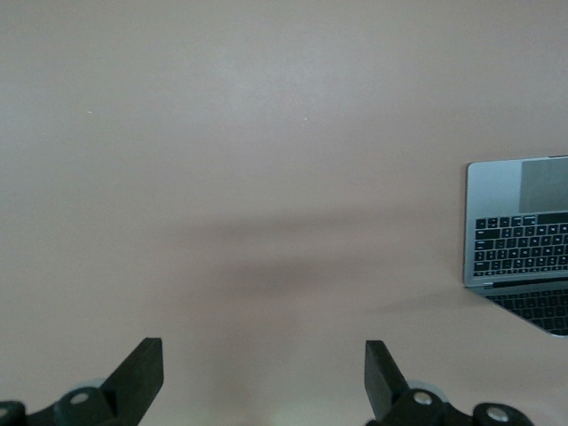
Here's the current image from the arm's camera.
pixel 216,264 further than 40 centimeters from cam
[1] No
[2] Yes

[2] Yes

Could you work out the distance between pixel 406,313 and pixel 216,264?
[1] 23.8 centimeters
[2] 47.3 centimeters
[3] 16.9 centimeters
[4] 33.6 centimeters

[4] 33.6 centimeters

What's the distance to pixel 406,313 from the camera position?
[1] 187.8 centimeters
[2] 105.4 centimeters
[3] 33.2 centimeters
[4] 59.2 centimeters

[4] 59.2 centimeters

